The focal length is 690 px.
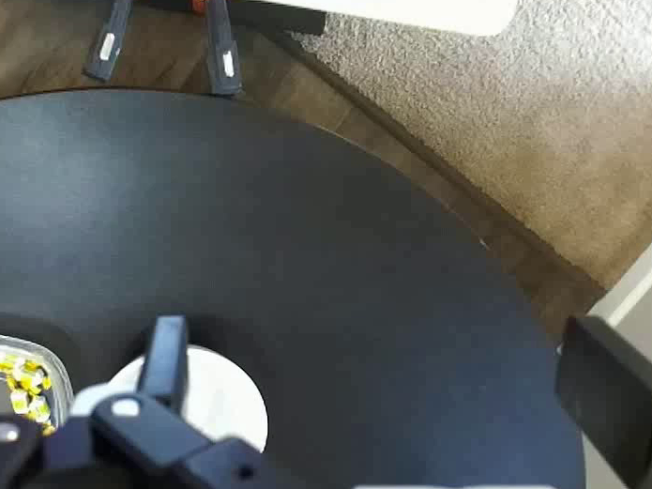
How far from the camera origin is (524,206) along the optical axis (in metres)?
1.599

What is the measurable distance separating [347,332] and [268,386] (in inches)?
3.88

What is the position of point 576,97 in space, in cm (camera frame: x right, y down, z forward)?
(52.9, -31.2, 156.0)

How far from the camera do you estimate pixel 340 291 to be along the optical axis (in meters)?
0.697

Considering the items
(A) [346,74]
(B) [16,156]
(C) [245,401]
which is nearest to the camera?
(B) [16,156]

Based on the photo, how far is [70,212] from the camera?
0.616m

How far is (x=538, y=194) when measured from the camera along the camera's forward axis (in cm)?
160.1

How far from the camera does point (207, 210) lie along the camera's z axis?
2.120 ft

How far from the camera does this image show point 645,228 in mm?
1685

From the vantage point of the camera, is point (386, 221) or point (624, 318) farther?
point (624, 318)

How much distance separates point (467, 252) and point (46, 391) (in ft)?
1.457

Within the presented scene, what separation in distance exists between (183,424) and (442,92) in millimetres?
1448

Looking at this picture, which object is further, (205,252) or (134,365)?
(205,252)

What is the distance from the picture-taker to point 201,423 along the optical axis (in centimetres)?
68.3

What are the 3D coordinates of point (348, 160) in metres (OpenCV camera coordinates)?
(0.020, -0.079, 0.666)

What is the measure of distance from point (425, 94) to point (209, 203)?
935 millimetres

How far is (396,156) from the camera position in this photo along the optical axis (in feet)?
4.928

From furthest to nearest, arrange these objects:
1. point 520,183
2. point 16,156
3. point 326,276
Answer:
point 520,183, point 326,276, point 16,156

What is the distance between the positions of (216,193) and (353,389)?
0.254 meters

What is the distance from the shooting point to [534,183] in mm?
1590

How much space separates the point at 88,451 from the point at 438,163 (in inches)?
57.55

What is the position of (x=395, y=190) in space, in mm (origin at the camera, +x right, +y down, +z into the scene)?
(66, -52, 684)

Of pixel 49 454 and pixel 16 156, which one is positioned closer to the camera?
pixel 49 454
